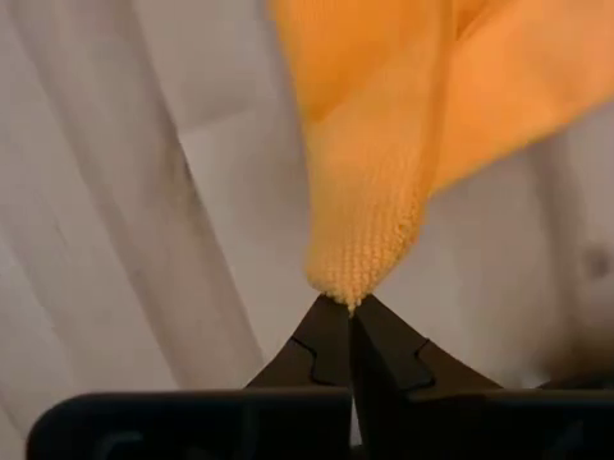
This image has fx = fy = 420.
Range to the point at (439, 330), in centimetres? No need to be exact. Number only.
18
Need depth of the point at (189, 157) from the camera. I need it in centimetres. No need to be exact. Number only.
17
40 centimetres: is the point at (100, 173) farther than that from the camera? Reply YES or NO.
NO
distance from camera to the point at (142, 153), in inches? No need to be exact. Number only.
7
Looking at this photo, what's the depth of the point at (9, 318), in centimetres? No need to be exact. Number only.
20
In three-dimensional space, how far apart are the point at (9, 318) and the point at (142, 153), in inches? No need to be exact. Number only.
4
